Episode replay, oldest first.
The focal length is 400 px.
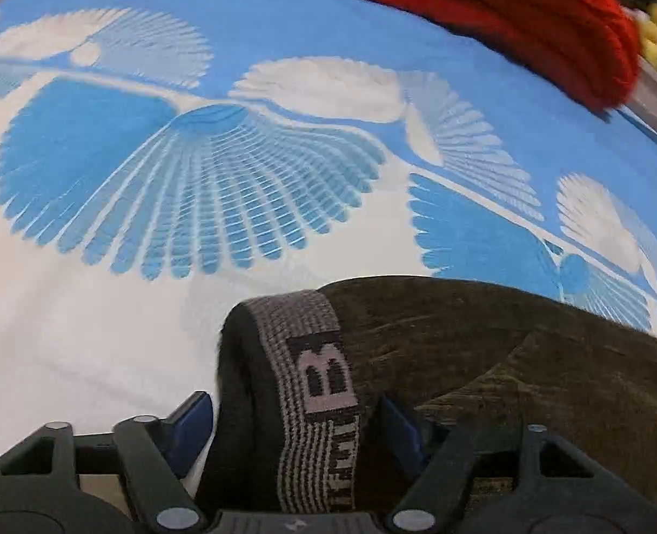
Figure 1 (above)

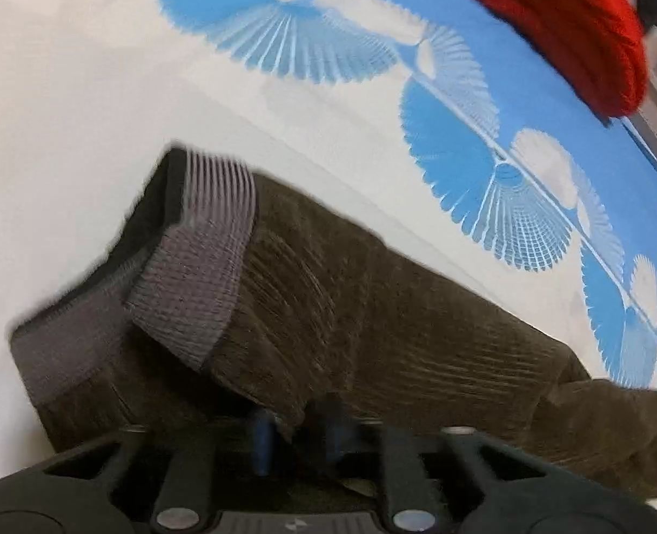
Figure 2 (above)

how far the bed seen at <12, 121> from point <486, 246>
16.4 in.

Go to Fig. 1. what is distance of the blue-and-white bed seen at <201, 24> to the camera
14.4 in.

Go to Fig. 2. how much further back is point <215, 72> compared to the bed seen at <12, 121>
3.4 in.

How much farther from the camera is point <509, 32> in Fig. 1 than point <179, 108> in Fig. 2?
9.6 in.

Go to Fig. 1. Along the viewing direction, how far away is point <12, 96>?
9.3 in.

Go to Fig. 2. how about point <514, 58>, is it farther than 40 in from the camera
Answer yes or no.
No.

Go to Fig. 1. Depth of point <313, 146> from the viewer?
10.8 in.

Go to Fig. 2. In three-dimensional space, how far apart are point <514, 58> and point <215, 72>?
20.8 in.

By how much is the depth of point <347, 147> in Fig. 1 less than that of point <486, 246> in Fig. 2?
3.0 in.

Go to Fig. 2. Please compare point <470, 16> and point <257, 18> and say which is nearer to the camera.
Point <257, 18>.

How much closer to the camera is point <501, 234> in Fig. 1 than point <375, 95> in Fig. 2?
3.3 in.

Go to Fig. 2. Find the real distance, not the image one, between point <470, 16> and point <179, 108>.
21.6 in.

